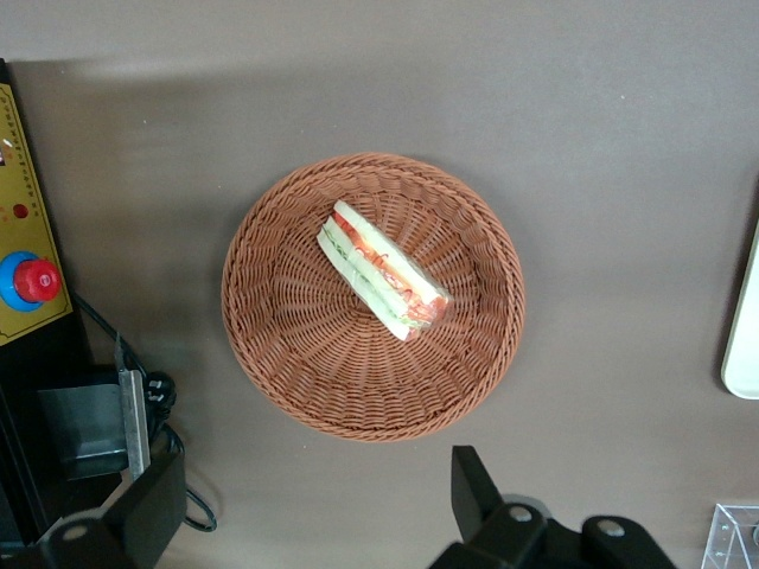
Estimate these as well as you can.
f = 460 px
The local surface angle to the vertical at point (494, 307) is 28 deg.
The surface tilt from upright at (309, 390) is 33 deg.
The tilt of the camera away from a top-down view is 17 deg.
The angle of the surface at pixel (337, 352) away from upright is 87 deg.
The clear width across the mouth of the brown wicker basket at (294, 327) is 27.1 cm.
